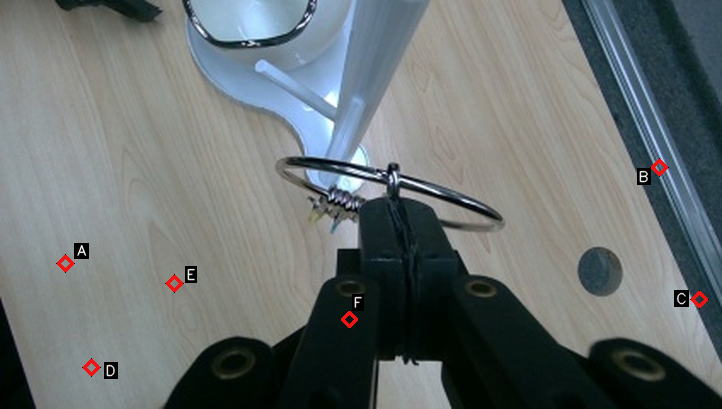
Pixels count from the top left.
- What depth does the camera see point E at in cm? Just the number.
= 31.8
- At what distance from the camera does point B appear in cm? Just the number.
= 108.1
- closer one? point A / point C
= point A
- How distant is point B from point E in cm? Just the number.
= 130.8
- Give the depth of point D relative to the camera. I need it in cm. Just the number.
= 30.3
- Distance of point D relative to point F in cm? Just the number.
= 34.4
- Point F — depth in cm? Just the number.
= 6.5
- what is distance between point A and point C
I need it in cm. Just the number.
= 146.3
